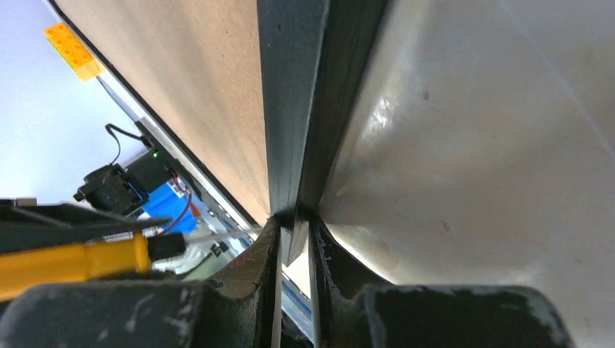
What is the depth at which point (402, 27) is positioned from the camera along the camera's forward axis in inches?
1.92

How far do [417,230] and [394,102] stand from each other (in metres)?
0.041

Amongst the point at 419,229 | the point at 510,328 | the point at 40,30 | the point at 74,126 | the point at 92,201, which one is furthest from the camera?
the point at 74,126

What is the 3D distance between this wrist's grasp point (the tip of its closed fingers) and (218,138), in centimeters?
8.2

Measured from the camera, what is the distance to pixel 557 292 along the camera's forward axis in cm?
6.1

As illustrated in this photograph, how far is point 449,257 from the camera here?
0.270ft

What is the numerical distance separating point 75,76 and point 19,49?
98 millimetres

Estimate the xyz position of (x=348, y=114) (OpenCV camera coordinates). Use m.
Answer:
(0.010, -0.015, 0.075)

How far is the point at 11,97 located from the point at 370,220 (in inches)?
31.48

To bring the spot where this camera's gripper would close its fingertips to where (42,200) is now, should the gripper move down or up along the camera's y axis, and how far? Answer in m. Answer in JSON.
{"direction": "down", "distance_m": 0.040}

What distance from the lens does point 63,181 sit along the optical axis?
77.5 cm

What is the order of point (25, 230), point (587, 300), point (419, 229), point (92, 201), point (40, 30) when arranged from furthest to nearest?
point (40, 30)
point (92, 201)
point (25, 230)
point (419, 229)
point (587, 300)

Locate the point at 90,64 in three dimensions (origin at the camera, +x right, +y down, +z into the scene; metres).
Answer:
(-0.354, -0.182, 0.504)

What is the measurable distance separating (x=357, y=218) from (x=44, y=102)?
2.626 ft

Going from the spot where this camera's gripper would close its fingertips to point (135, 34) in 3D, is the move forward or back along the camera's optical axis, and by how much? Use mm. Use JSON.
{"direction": "forward", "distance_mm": 41}

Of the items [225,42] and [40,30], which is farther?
[40,30]

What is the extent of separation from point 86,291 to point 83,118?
2.841 feet

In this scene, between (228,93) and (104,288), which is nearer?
(104,288)

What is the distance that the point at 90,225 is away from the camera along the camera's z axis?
5.18 inches

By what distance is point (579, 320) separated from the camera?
2.42 inches

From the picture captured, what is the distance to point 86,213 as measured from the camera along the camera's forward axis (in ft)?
0.545

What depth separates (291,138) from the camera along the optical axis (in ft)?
0.289

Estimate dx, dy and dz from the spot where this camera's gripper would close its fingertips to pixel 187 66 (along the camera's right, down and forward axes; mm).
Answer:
(-54, -74, 2)

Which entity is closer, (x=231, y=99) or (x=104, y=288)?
(x=104, y=288)

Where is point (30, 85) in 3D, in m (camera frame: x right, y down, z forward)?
(-0.551, -0.180, 0.616)

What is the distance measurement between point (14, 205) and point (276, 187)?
136 millimetres

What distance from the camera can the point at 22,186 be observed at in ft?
2.336
